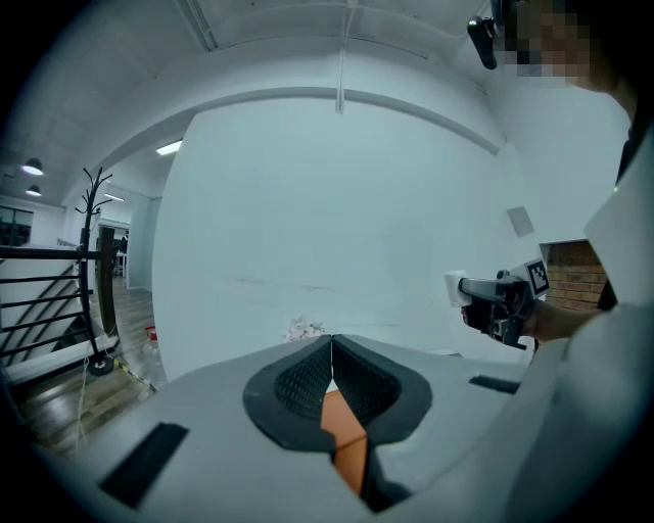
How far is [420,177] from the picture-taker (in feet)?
2.21

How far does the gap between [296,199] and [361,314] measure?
59.2 centimetres

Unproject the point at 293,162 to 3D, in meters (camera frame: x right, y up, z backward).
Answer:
(-0.163, 0.470, -0.666)

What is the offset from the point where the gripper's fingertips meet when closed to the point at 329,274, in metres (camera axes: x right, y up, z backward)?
(0.001, -0.009, -0.552)

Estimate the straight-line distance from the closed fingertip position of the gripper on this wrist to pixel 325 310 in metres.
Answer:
0.57

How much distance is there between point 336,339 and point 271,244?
0.63 m

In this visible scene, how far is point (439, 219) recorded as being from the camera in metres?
0.67

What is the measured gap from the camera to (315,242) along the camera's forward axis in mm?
663

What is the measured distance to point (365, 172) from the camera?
66.9 centimetres

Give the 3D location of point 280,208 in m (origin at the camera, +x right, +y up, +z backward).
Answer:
(-0.213, 0.232, -0.663)

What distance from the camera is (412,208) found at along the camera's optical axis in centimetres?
67.0

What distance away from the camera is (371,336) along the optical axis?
2.157ft

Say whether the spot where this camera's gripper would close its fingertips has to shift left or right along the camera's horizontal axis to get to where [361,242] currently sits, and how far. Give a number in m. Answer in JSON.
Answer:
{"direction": "right", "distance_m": 0.140}

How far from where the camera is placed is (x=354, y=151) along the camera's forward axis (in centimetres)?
67.0

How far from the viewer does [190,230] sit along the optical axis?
25.85 inches

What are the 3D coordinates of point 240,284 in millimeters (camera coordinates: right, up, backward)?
(-403, -114, -658)

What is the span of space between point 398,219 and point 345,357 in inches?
27.85

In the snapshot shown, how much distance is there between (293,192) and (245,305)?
1.877ft

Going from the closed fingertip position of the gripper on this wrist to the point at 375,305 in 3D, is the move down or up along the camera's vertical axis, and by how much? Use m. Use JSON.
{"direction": "down", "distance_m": 0.154}

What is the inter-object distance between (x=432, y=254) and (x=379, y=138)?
2.185ft

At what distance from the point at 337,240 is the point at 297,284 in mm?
258

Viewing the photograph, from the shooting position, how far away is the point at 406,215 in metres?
0.67
